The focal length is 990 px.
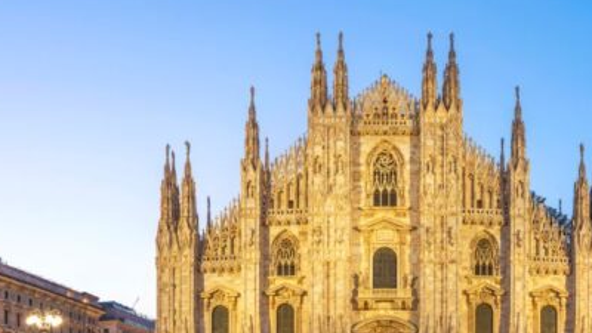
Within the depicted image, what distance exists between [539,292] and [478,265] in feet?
14.9

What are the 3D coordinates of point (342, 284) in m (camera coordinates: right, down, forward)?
(3.10, 7.86, 65.15)

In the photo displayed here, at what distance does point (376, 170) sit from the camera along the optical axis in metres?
68.0

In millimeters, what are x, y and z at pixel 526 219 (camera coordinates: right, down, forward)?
(15768, 3617, 66449)

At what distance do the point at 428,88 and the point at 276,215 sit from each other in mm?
13632

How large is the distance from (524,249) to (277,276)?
17.0 metres

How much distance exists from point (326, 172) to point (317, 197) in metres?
1.80

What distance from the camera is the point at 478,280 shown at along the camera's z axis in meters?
66.0

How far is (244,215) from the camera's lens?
67.6 meters

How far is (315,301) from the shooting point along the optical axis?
2581 inches

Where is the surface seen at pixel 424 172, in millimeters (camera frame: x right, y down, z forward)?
(8616, 388, 65945)

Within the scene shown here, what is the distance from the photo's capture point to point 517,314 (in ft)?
213

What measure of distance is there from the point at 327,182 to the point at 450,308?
11756 millimetres

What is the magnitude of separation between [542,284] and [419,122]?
13992mm

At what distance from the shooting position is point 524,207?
218 feet

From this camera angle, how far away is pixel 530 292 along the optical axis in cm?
6595

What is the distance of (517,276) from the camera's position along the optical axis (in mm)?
65312

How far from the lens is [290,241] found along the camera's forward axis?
6798 cm
